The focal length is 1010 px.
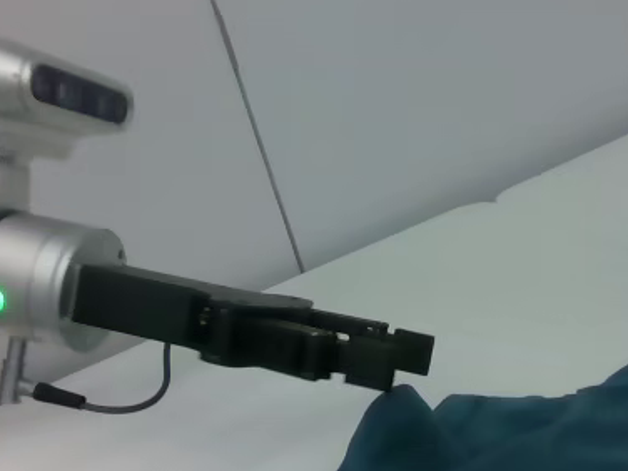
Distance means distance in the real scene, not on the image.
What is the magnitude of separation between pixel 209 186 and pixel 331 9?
18.0 cm

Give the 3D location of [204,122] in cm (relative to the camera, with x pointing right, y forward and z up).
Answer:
(-9.0, 84.5, 9.3)

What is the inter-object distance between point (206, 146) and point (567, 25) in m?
0.350

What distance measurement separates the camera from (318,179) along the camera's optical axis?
89.0 cm

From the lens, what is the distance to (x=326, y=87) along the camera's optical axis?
87.0cm

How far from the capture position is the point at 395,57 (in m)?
0.882

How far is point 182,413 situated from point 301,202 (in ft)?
0.840

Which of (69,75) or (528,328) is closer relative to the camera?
(69,75)

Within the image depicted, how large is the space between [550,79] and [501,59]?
5.5 centimetres

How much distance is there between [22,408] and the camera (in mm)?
801

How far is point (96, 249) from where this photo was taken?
0.457 m

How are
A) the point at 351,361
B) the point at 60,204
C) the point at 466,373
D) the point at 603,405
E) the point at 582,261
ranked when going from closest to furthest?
1. the point at 351,361
2. the point at 603,405
3. the point at 466,373
4. the point at 582,261
5. the point at 60,204

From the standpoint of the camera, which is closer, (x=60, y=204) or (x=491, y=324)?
(x=491, y=324)

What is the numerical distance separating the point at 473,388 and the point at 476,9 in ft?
1.360

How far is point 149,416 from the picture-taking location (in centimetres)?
71.2

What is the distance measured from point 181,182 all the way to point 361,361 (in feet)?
1.457

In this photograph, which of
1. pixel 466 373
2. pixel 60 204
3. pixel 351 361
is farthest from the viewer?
pixel 60 204

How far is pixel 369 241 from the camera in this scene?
0.920 metres

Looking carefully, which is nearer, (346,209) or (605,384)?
(605,384)

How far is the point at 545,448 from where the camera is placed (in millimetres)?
500

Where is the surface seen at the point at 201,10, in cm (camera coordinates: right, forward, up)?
(-8.9, 82.0, 17.9)

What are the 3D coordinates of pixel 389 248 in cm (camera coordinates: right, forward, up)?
(6.6, 86.9, -1.1)

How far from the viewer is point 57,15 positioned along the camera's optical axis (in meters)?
0.787
